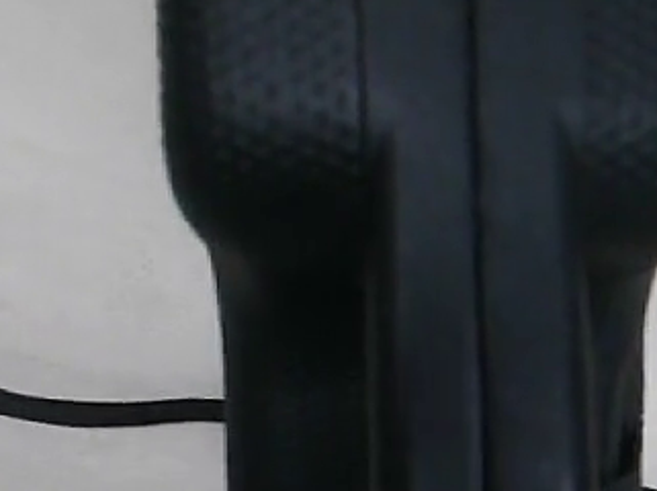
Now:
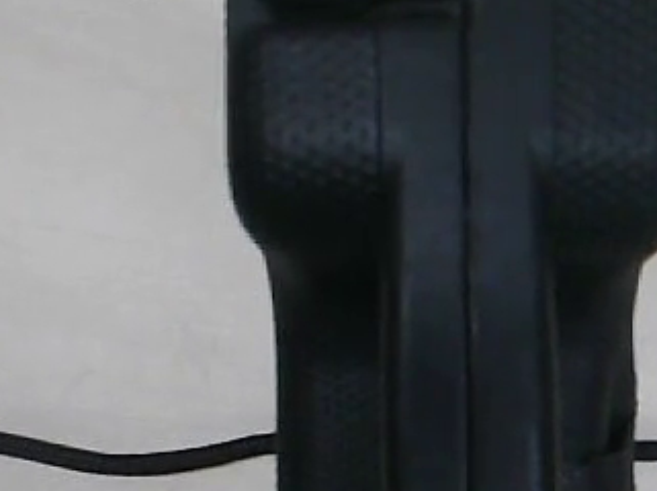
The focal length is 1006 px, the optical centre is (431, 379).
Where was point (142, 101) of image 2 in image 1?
[111, 3]
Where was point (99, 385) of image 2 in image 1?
[17, 318]
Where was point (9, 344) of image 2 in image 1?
out of view
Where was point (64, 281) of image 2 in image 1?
out of view
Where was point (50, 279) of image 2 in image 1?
out of view
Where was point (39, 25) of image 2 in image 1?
out of view
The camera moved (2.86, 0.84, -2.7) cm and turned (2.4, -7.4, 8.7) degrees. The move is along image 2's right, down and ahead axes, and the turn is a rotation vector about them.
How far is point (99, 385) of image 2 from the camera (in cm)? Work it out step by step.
Match in image 1: (17, 318)
Lens distortion: small
Without the rotation = (17, 318) rotated by (-2.4, 7.4, -8.7) degrees = (161, 413)
Disparity in x = 161 − 99 = 62 px
Pixels from centre = 161 − 431 = -270 px
Depth = (focal length × move right − pixels from centre × move ahead) / disparity = (1006 × 2.86 − (-270) × (-2.7)) / 62 = (2877.16 − 729) / 62 = 2148.16 / 62 = 34.6 cm
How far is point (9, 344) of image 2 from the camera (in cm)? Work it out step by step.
Match in image 1: out of view, so can't triangulate
Depth by eye ≈ 34.3 cm
